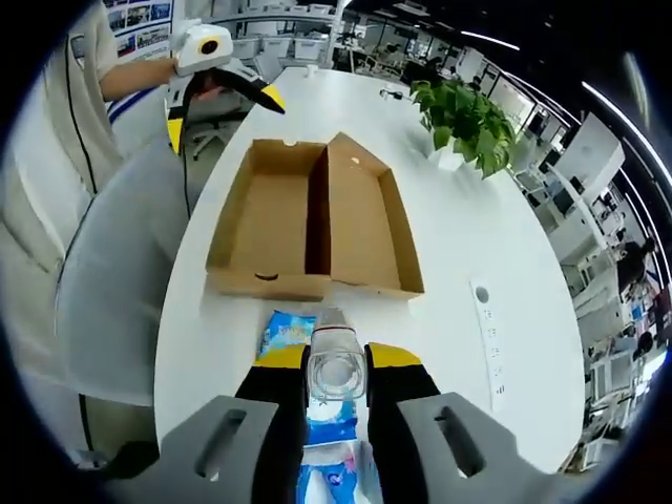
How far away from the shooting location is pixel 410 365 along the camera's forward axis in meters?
0.080

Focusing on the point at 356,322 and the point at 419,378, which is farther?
the point at 356,322

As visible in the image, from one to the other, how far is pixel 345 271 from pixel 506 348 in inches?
15.43

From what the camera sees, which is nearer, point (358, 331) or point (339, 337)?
point (339, 337)

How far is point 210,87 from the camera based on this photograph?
0.219 meters

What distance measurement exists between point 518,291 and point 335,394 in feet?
1.860

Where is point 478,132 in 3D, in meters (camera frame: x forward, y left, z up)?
(0.444, -0.377, 0.309)

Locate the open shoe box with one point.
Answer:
[316,215]

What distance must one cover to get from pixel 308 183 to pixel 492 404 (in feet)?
1.969

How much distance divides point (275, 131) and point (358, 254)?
0.493 metres

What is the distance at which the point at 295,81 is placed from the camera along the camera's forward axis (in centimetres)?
94.0

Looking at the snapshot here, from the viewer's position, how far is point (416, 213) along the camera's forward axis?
479 mm

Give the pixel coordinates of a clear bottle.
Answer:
(336,366)

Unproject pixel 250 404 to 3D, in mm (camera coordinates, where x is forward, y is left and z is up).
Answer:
(53, 27, -50)

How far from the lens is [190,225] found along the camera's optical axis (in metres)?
0.355

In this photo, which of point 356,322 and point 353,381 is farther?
point 356,322

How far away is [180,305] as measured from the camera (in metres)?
0.276

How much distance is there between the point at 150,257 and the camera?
286mm

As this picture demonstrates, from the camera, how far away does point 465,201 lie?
22.03 inches
